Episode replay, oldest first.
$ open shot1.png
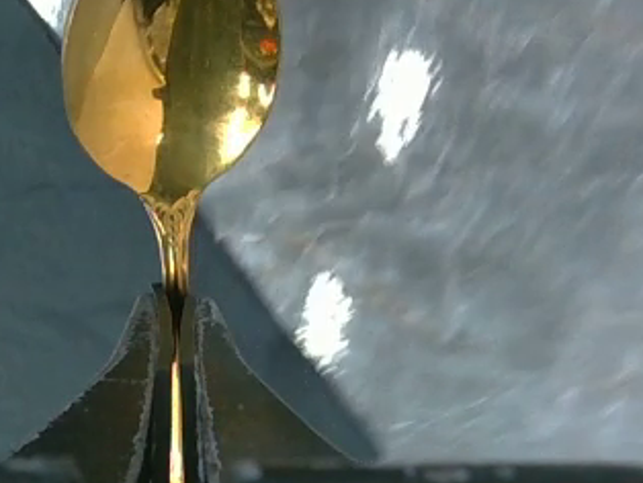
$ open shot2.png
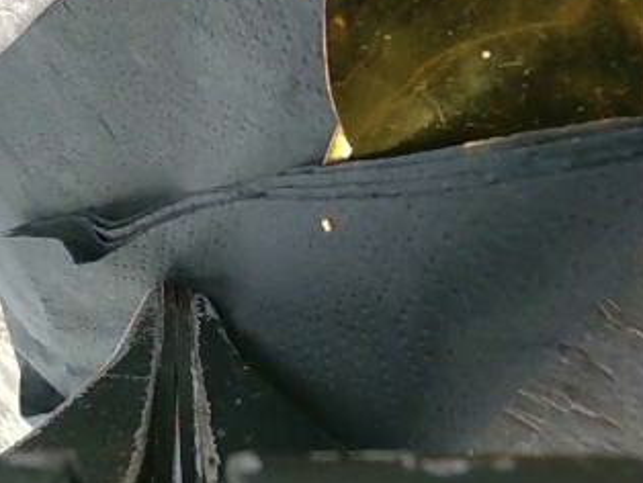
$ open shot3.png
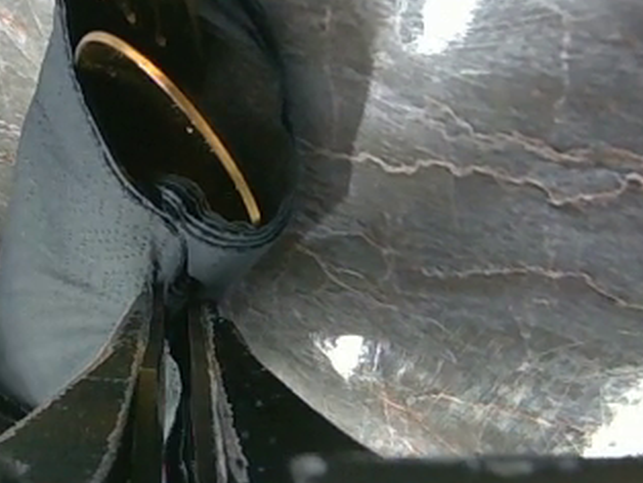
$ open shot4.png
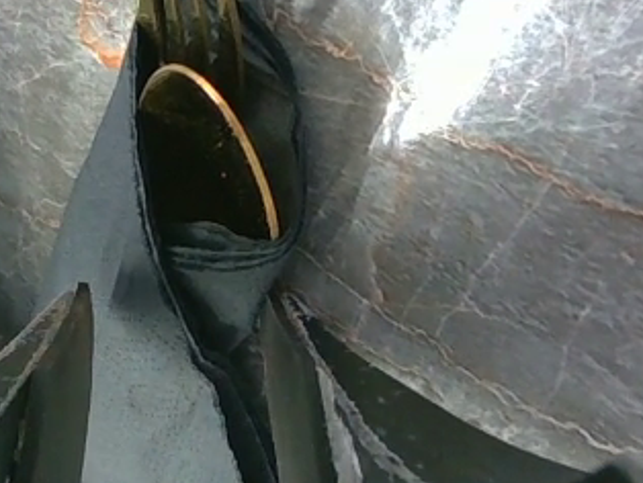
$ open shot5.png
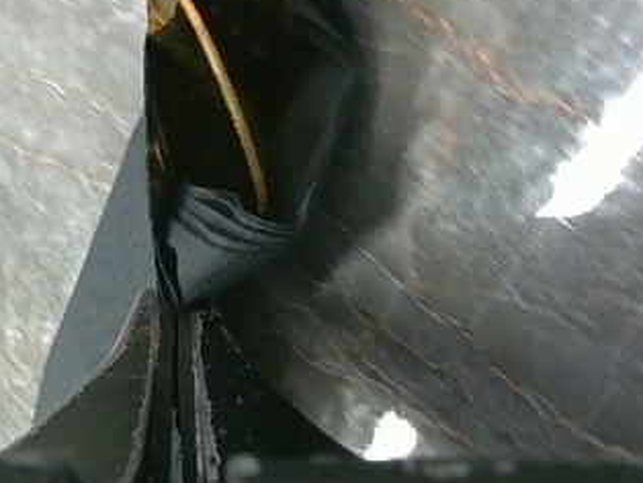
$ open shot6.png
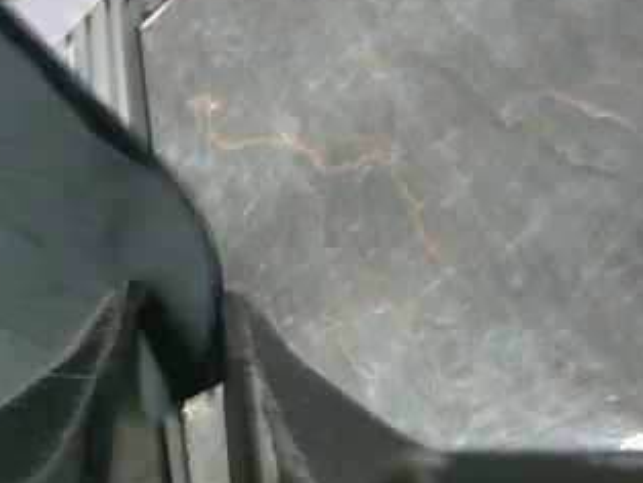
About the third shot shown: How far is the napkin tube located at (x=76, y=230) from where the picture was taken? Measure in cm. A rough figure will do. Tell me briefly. 14 cm, roughly.
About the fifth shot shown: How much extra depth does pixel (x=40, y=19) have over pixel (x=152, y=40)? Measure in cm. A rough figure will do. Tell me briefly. Around 6 cm deeper.
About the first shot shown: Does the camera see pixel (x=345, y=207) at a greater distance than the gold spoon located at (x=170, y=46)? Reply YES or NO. YES.
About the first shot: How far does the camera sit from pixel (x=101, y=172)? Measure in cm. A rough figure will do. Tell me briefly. Maybe 20 cm.
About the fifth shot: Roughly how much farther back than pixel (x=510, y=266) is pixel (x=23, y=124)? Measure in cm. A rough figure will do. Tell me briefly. My estimate is 10 cm.
